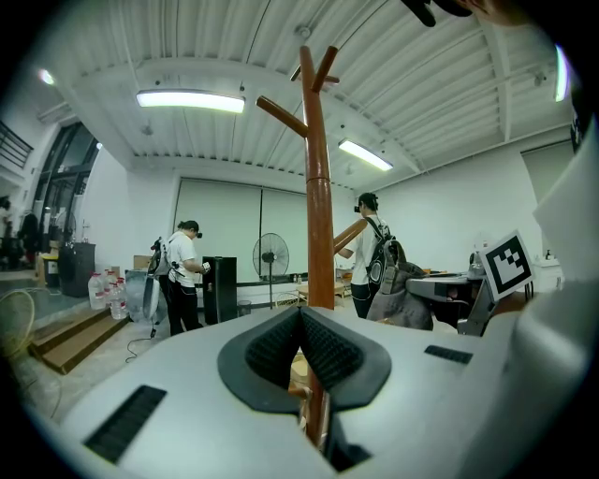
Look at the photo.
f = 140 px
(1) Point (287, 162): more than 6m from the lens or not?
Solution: No
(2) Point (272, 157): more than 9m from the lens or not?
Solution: No
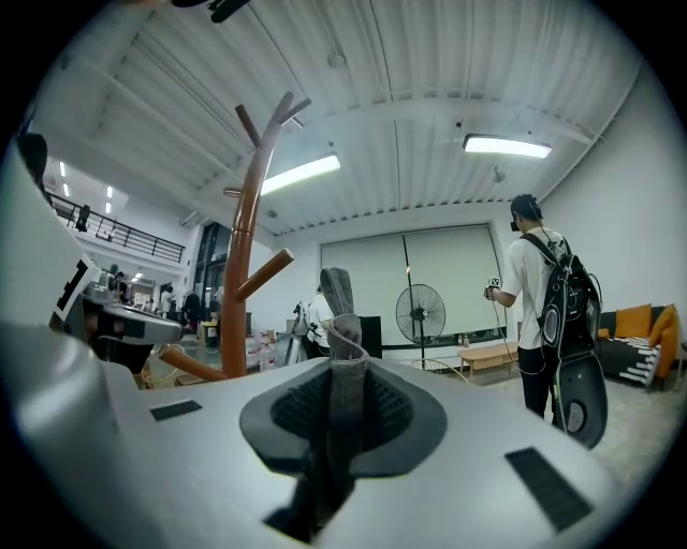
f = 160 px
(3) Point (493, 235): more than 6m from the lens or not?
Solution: No
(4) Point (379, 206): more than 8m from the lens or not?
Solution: No
